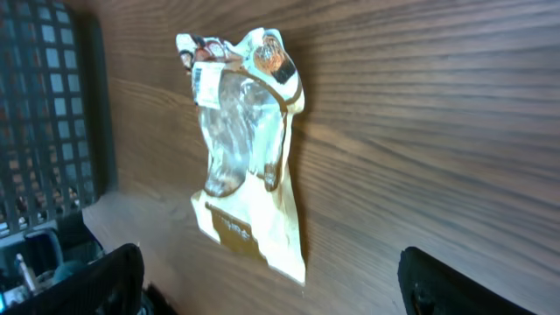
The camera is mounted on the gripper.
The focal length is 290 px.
In the left-right direction, how far is the snack packet near (248, 90) from the fingers? -> The side offset from the fingertips to the snack packet near (248, 90) works out to 2.4 centimeters to the left.
In the gripper frame, how far must I translate up or down so I'm aligned with the snack packet near (248, 90)? -> The tool-frame vertical offset from the gripper line to the snack packet near (248, 90) comes out to 2.6 centimeters up.
How much further along its pointing direction must the tool tip go to reach the level of the snack packet near (248, 90)? -> For the fingertips to be even with the snack packet near (248, 90), the arm must advance 15.0 centimeters.
